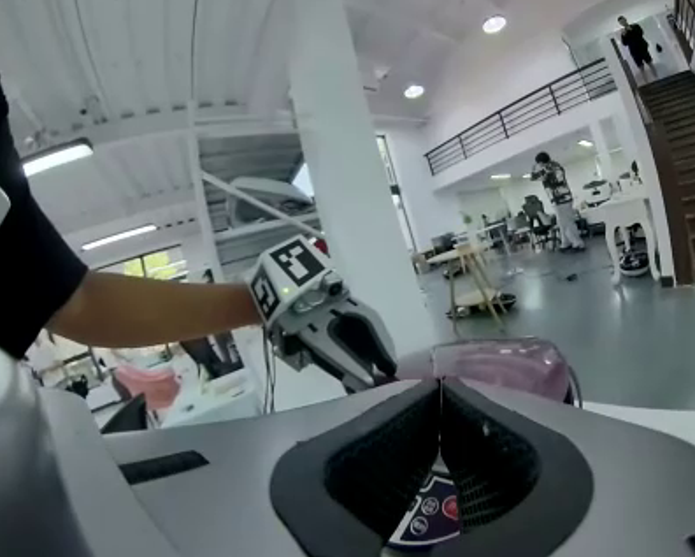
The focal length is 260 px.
How far is it from the point at (571, 116) over to the point at (358, 90)?
a. 5.7 m
b. 2.7 m
a
How far is it from the point at (576, 83) over to the point at (446, 166)?
a. 2.2 m
b. 4.1 m
b
How far is it from the point at (439, 23) over to the point at (659, 341)?
a. 23.6 m
b. 7.2 m
c. 4.0 m
d. 13.0 m
b
The point at (309, 215) is how far from the camera?
a. 0.6 m
b. 1.2 m
c. 0.3 m
b
